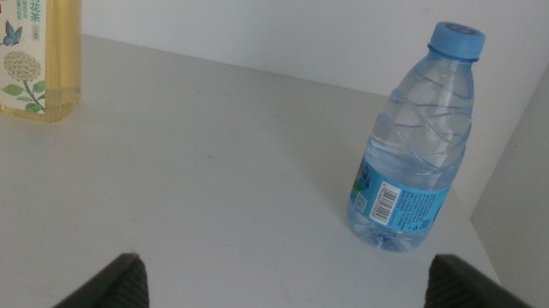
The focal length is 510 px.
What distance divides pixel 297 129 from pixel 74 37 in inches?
9.15

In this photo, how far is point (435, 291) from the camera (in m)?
0.111

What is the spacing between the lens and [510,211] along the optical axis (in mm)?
668

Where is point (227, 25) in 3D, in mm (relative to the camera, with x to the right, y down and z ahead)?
(-56, -155, 610)

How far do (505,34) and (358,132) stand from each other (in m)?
0.222

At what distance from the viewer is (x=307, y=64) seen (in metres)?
0.639

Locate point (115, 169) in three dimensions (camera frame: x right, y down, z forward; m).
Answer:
(-0.128, 0.012, 0.407)

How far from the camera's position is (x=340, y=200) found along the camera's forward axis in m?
0.444

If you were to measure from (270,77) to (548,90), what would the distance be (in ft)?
1.100

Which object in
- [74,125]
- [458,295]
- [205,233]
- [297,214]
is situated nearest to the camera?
[458,295]

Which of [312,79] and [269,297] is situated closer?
[269,297]

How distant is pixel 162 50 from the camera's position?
628mm

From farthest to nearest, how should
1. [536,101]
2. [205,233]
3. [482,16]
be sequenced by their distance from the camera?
[536,101]
[482,16]
[205,233]

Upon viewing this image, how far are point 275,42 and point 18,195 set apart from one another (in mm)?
361

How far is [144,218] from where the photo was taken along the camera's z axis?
36.6 cm

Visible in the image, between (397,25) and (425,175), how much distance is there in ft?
1.008

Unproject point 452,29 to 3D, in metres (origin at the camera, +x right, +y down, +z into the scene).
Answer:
(0.112, -0.078, 0.324)

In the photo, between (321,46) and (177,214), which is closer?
(177,214)

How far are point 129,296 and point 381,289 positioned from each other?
0.289 m

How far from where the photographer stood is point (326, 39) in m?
0.620

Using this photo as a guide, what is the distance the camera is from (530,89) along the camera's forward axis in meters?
0.653

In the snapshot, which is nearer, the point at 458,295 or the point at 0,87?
the point at 458,295

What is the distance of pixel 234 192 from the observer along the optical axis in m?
0.417
